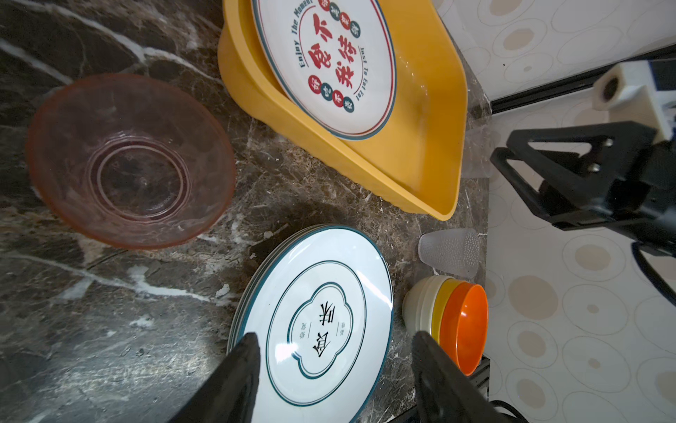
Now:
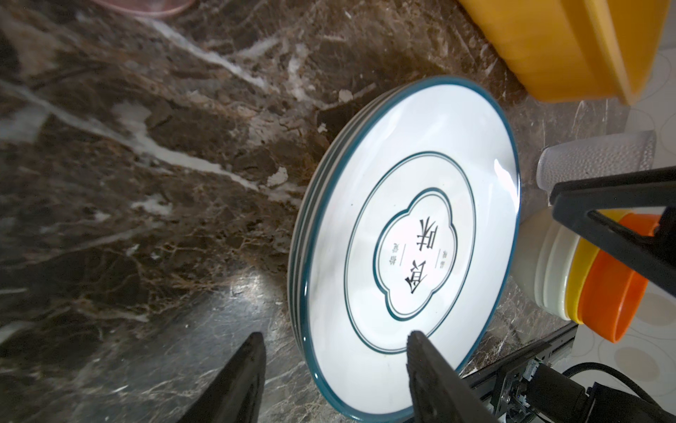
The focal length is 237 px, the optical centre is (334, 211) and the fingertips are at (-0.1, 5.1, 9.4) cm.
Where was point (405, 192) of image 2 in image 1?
[309, 288]
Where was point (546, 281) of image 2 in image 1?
[421, 319]
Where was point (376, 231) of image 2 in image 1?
[288, 317]
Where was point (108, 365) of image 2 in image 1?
out of view
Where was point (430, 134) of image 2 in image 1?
[324, 251]
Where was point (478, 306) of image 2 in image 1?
[373, 359]
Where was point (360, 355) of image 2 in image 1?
[279, 409]
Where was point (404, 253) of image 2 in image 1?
[310, 329]
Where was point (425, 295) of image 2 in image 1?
[330, 357]
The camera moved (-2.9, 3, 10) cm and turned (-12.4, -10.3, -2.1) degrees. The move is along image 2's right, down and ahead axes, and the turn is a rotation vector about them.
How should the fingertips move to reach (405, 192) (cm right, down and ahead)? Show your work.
In image 1: (309, 288)
Lens distortion: small
Corrected for the turn = (309, 288) rotated by (12.4, 10.3, 2.1) degrees = (350, 234)
Disparity in x = 350 − 405 = -55 px
Pixels from centre = 350 − 334 = 16 px
Depth = (focal length × move right − pixels from centre × move ahead) ÷ disparity = (237 × (-2.9) − 16 × 10) ÷ (-55) = (-687.3 − 160) ÷ (-55) = -847.3 ÷ (-55) = 15.4 cm
Right of the camera = (x − centre x) × depth ÷ focal length = (405 − 334) × 15.4 ÷ 237 = 4.6 cm
Down from the camera = (y − centre y) × depth ÷ focal length = (192 − 211) × 15.4 ÷ 237 = -1.2 cm
From the fingertips = (right, down, depth) − fingertips = (4.6, -1.2, 15.4) − (-0.1, 5.1, 9.4) = (4.7, -6.3, 6.0) cm
If I closed now, would that point be between the fingertips? no
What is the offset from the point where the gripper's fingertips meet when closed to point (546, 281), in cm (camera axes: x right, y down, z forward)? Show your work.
In image 1: (421, 319)
Lens distortion: small
Corrected for the turn = (421, 319) rotated by (12.4, 10.3, 2.1) degrees = (461, 272)
Disparity in x = 461 − 546 = -85 px
Pixels from centre = 461 − 334 = 127 px
Depth = (focal length × move right − pixels from centre × move ahead) ÷ disparity = (237 × (-2.9) − 127 × 10) ÷ (-85) = (-687.3 − 1270) ÷ (-85) = -1957.3 ÷ (-85) = 23.0 cm
Right of the camera ≈ 20.6 cm
Down from the camera ≈ 6.3 cm
From the fingertips = (right, down, depth) − fingertips = (20.6, 6.3, 23.0) − (-0.1, 5.1, 9.4) = (20.7, 1.2, 13.6) cm
If I closed now, would that point be between the fingertips? no
